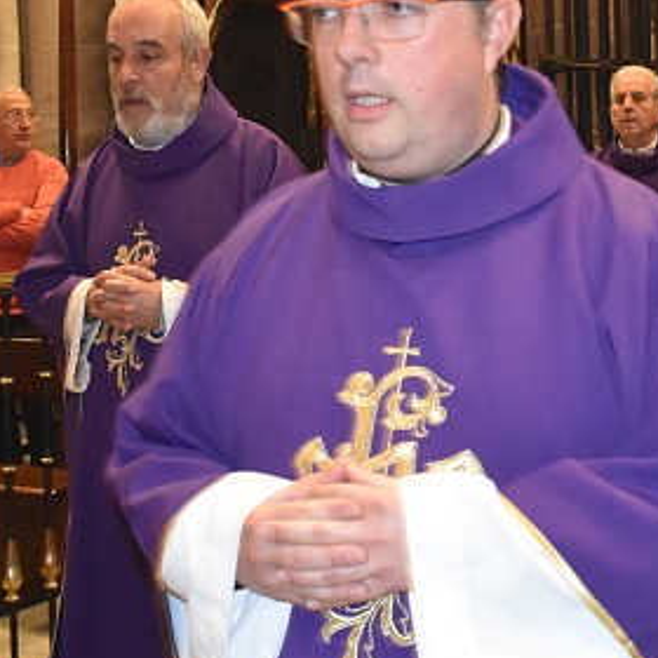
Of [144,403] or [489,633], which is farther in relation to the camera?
[144,403]

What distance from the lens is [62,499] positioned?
241 inches

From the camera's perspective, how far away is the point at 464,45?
6.95 feet

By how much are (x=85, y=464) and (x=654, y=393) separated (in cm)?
204

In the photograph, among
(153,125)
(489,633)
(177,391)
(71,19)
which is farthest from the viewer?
(71,19)

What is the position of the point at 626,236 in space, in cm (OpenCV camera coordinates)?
(37, -11, 210)

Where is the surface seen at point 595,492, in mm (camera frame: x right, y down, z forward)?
(298, 182, 1914)

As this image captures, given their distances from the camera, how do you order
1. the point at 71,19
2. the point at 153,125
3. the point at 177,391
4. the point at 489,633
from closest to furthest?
the point at 489,633 < the point at 177,391 < the point at 153,125 < the point at 71,19

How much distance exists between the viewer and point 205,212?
392 cm

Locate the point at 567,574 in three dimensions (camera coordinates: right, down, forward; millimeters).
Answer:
(264, 271, 1900)

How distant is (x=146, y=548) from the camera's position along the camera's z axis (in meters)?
2.22

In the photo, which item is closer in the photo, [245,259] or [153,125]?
[245,259]

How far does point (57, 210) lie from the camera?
415cm

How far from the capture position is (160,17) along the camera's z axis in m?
3.89

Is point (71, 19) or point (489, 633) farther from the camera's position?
point (71, 19)

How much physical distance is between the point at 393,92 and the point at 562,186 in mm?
257

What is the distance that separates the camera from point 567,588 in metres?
1.91

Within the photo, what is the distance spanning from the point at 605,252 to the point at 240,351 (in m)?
0.50

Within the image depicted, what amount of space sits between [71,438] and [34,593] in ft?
9.49

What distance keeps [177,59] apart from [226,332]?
1.74 m

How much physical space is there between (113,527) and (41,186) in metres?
3.68

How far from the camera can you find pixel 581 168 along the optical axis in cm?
222

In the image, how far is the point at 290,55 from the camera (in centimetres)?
977
